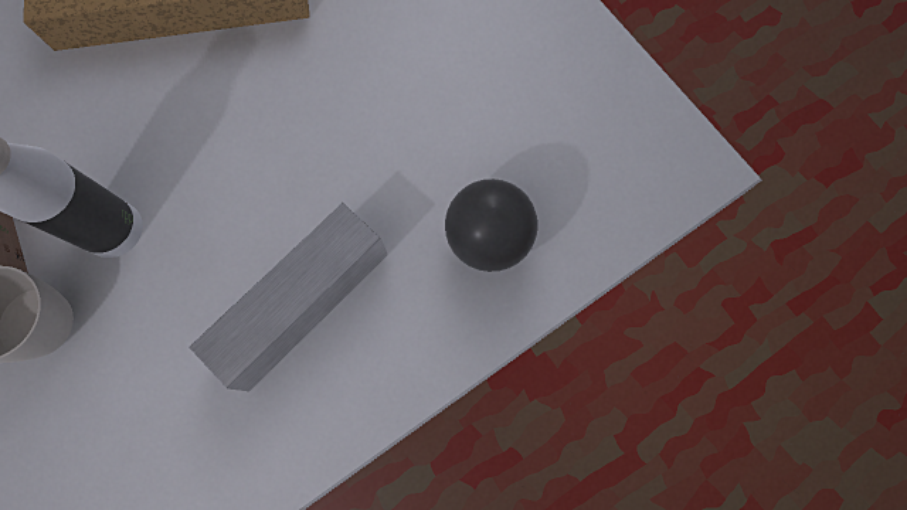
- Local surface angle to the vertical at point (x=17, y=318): 90°
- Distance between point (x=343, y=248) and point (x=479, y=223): 10.1 centimeters
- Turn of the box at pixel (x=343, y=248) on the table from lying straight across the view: 47°
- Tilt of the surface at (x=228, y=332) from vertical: 90°
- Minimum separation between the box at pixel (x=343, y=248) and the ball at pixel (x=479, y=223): 4.7 centimeters
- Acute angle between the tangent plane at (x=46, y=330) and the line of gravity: 5°
